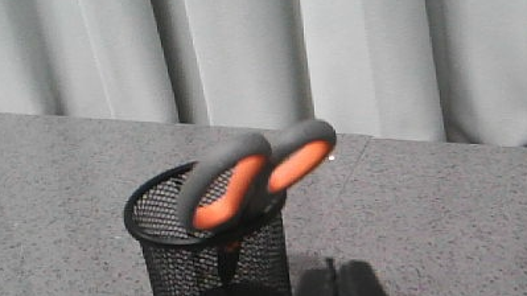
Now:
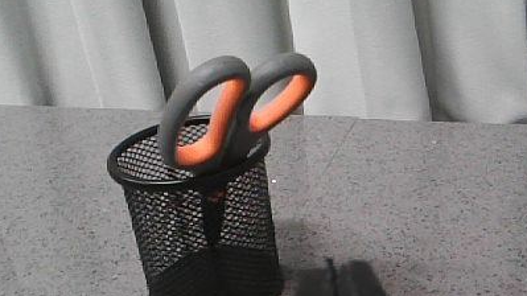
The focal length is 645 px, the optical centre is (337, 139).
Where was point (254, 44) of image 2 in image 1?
[268, 59]
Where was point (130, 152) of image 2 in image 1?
[146, 199]
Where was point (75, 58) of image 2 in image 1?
[87, 67]
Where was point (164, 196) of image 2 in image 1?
[182, 254]
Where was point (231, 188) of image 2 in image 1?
[248, 242]
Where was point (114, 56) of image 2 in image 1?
[126, 68]
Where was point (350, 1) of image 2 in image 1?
[365, 21]
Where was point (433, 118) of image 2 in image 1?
[448, 137]
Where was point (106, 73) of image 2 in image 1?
[118, 85]
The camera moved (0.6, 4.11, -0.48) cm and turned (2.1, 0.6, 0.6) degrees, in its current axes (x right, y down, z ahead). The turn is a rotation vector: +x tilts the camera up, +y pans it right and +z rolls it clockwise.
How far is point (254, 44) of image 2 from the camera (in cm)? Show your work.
Same point in image 1: (268, 59)
Lens distortion: small
Corrected for the turn = (268, 59) rotated by (-2.1, -0.6, -0.6) degrees = (261, 84)
Disparity in y = 84 - 44 = 40 px
Pixels from centre = 84 - 139 = -55 px
Depth = (focal length * move down - pixels from centre * move ahead) / disparity = (645 * 4.11 - (-55) * (-0.48)) / 40 = (2650.95 - 26.4) / 40 = 2624.55 / 40 = 65.6 cm
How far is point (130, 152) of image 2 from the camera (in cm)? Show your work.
Same point in image 1: (146, 199)
Lens distortion: small
Corrected for the turn = (146, 199) rotated by (-2.1, -0.6, -0.6) degrees = (139, 225)
Disparity in y = 225 - 152 = 73 px
Pixels from centre = 225 - 139 = 86 px
Depth = (focal length * move down - pixels from centre * move ahead) / disparity = (645 * 4.11 - 86 * (-0.48)) / 73 = (2650.95 - (-41.28)) / 73 = 2692.23 / 73 = 36.9 cm
